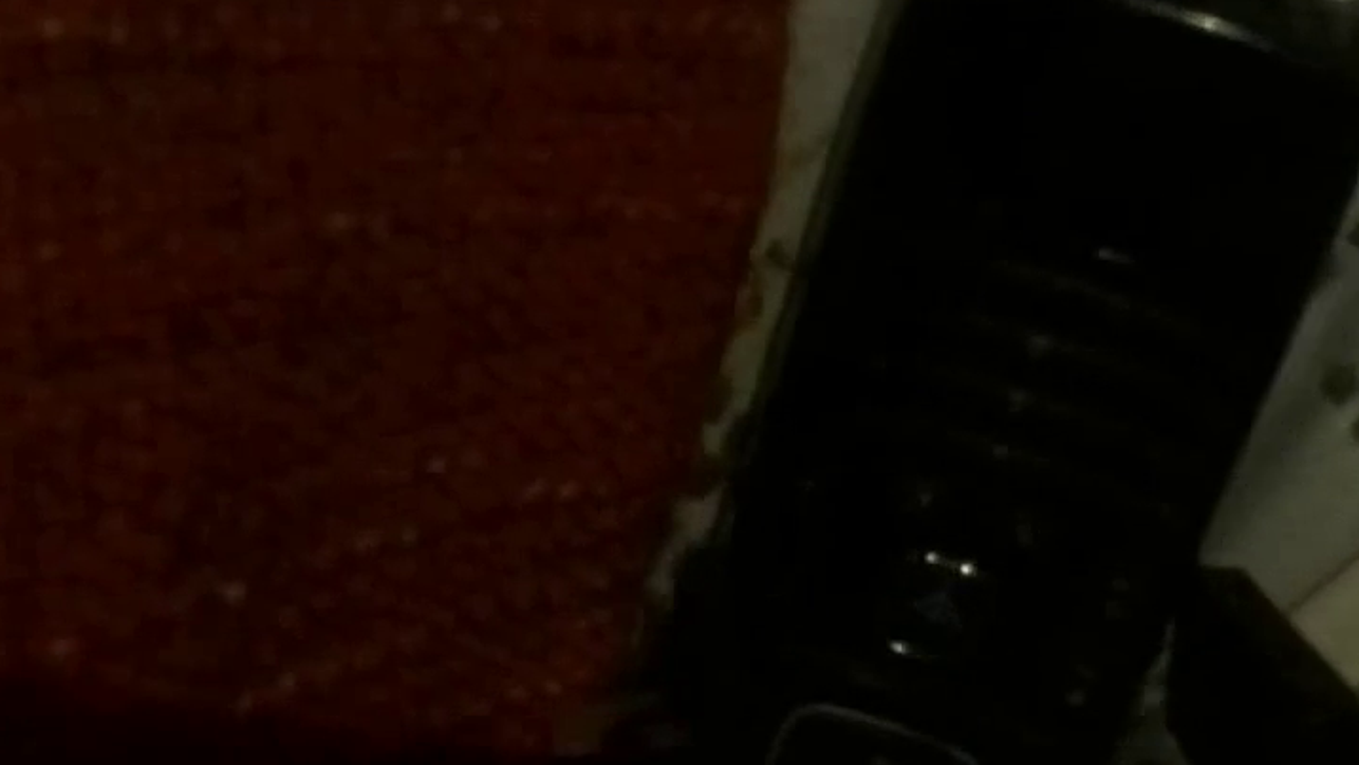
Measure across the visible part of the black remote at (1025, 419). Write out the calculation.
Physical size ≈ 5.2 cm
Edges: (782, 320), (1216, 498)
Size in pixels = √((1216 - 782)² + (498 - 320)²) = 469 px
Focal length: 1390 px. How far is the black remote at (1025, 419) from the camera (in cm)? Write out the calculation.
Depth = focal length · physical size / size in pixels = 1390 · 5.2 / 469 = 15.4 cm
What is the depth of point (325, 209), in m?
0.11
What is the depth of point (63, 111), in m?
0.10
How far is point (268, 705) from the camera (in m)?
0.11
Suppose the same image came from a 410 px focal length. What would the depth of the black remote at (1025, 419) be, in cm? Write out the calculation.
Depth = focal length · physical size / size in pixels = 410 · 5.2 / 469 = 4.5 cm
